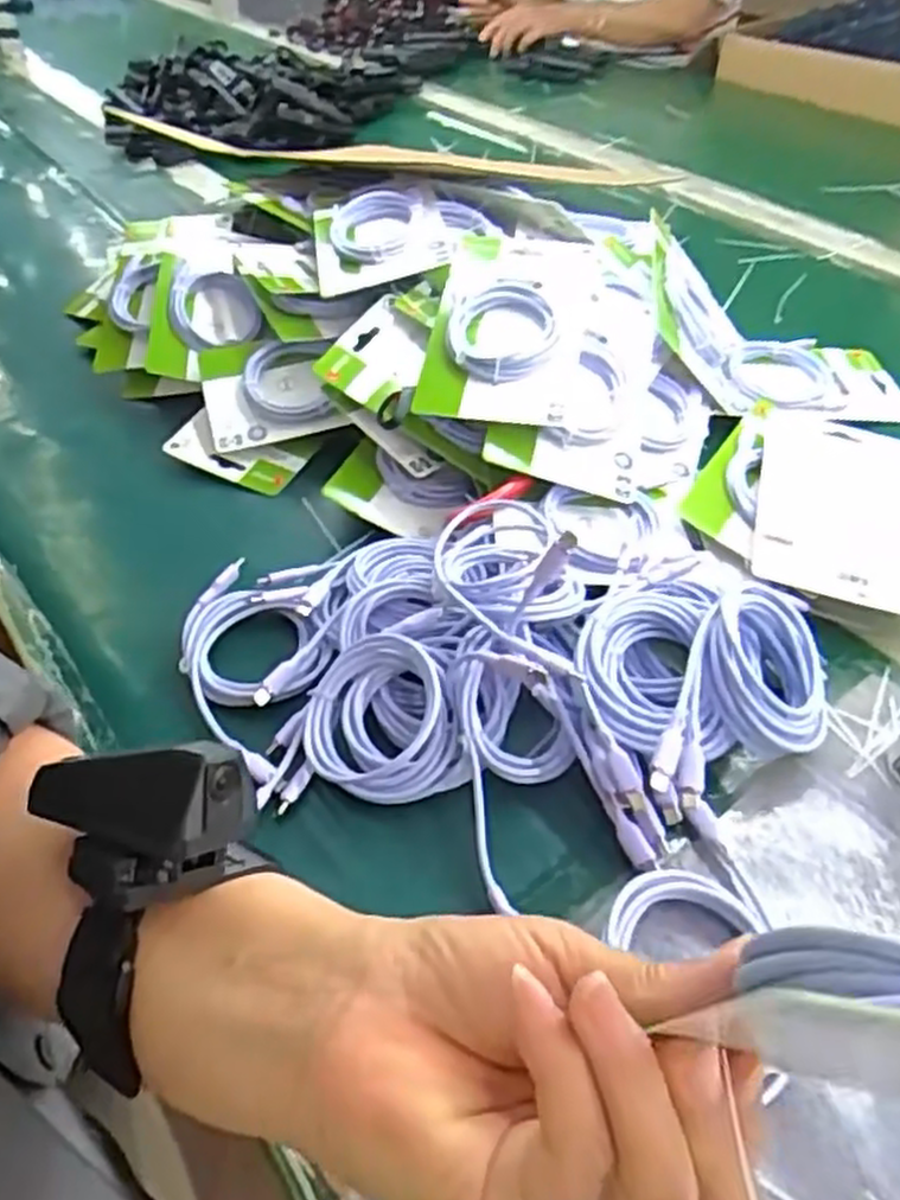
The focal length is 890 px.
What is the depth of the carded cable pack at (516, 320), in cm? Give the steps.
Endpoints: (529, 239), (483, 423)
Physical size ≈ 13.0 cm
Size in the image = √((529 − 483)² + (423 − 239)²) = 190 px
Distance from the camera = focal length × physical size ÷ size in the image = 890 × 13.0 ÷ 190 = 60.9 cm
